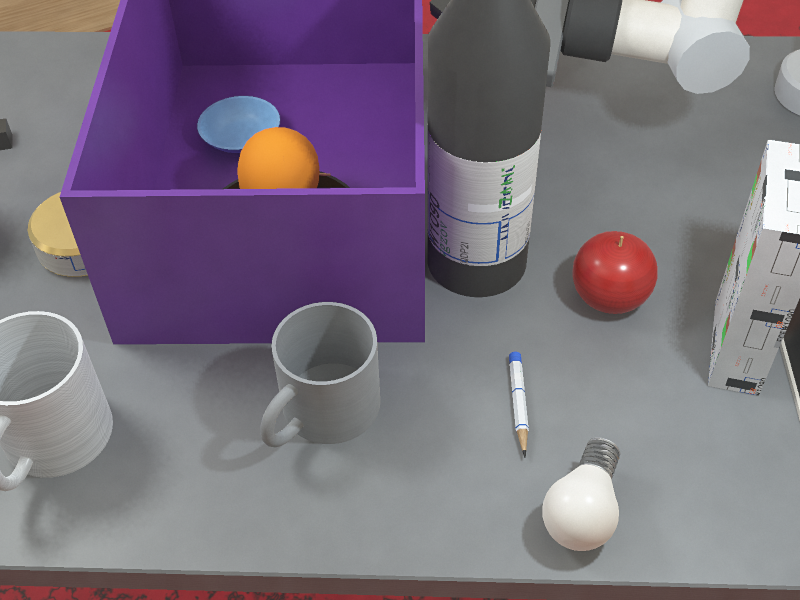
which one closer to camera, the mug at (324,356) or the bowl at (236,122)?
The mug.
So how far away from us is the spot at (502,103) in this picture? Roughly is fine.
About 74 cm.
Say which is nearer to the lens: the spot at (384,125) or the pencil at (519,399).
The pencil at (519,399).
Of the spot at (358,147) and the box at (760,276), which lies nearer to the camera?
The box at (760,276).
